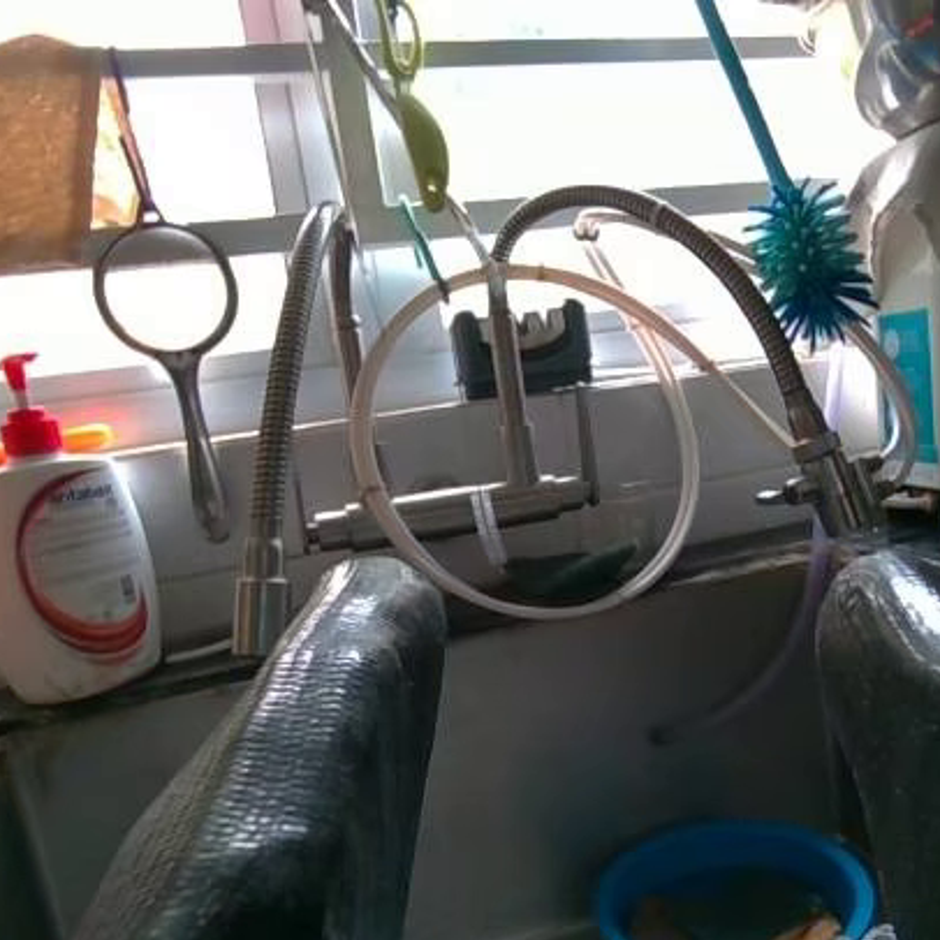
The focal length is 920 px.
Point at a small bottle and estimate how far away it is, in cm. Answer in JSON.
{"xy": [56, 538], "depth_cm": 49.9}
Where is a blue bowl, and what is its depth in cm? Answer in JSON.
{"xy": [679, 855], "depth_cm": 61.1}
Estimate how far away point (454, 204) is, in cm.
53.3
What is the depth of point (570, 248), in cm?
61.9
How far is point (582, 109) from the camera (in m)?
0.690
